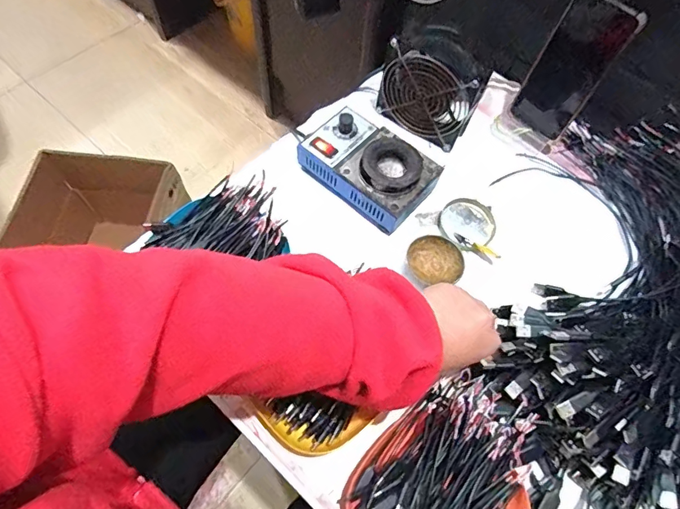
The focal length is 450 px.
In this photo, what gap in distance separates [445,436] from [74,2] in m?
1.944

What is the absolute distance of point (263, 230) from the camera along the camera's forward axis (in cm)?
48.5

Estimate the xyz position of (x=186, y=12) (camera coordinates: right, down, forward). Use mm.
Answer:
(-462, -730, 1365)

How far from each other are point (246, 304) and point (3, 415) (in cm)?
12.3

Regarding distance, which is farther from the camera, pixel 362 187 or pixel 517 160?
pixel 517 160

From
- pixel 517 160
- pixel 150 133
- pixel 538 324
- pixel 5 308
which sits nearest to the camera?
pixel 5 308

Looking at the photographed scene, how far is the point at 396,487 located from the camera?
1.219 feet

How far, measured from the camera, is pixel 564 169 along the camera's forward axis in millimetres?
598

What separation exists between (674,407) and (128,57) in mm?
1493

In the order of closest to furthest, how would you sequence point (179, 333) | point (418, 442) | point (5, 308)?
point (5, 308) < point (179, 333) < point (418, 442)

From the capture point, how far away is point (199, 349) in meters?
0.255

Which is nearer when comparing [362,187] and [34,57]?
[362,187]

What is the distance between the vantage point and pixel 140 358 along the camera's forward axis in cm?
23.1

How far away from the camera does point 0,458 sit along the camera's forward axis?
18.4 centimetres

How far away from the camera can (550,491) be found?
1.340 ft

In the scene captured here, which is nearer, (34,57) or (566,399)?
(566,399)

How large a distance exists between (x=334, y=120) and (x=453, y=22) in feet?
0.834

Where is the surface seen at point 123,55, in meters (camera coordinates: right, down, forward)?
(-0.634, -0.585, 1.332)

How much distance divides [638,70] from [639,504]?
0.489 m

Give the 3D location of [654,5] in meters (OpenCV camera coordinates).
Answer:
(0.367, -0.290, 0.528)

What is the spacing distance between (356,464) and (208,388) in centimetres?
19.5

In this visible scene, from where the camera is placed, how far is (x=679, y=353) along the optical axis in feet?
1.433

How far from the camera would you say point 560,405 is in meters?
0.401
